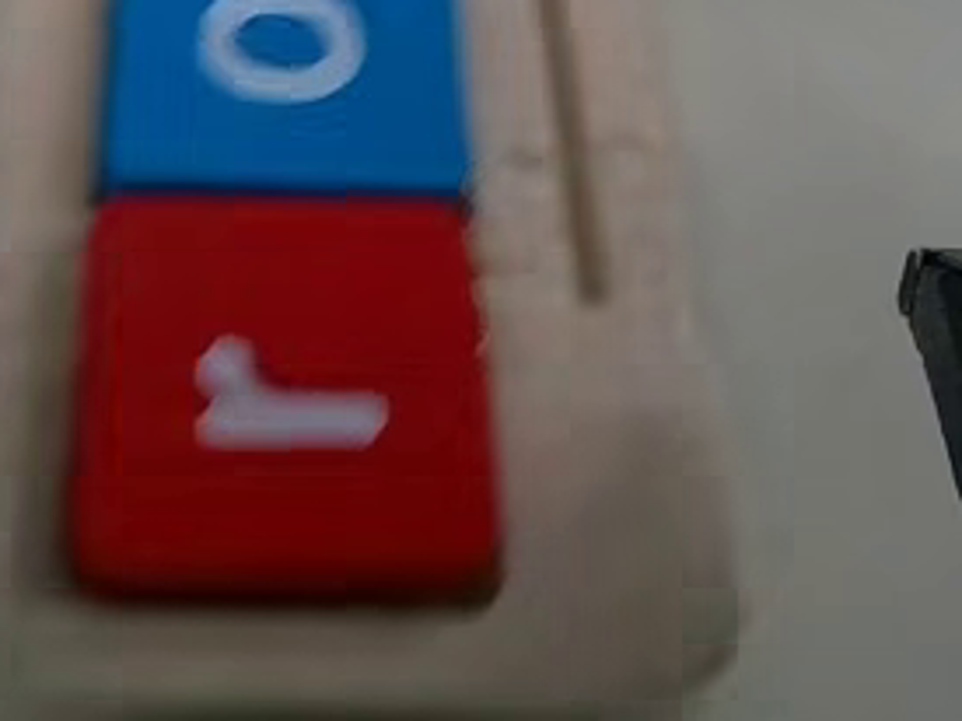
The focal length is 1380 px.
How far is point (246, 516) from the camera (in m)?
0.097
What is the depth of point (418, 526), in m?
0.097
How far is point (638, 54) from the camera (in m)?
0.137
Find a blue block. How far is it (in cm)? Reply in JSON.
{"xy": [281, 40], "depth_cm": 12.1}
